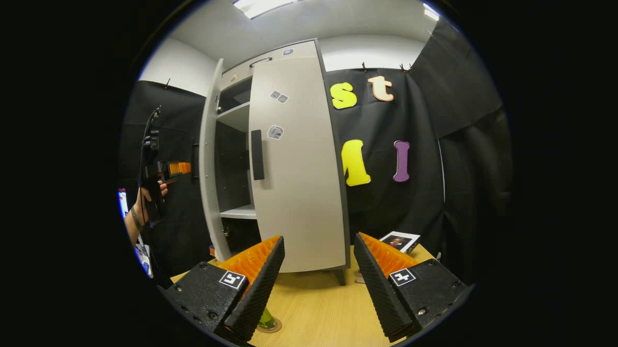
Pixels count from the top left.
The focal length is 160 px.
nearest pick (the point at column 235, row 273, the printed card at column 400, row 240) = the point at column 235, row 273
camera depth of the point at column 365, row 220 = 901 mm
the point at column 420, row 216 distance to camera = 837 mm
